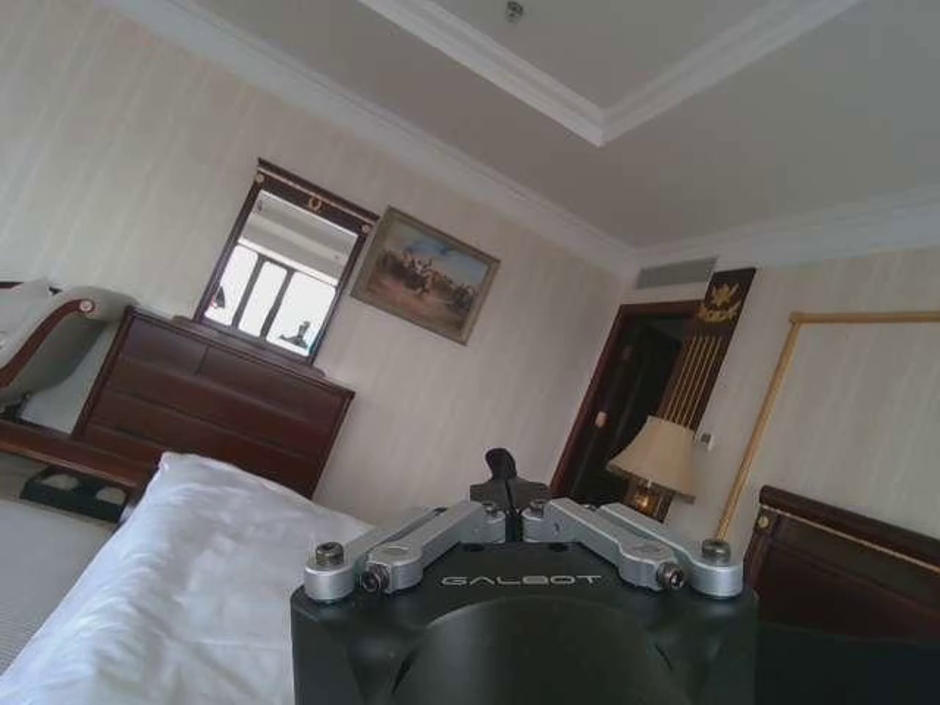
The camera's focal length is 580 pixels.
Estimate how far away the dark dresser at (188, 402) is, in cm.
274.2
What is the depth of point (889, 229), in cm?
243.5
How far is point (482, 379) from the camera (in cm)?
386.7
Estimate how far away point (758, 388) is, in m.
2.72
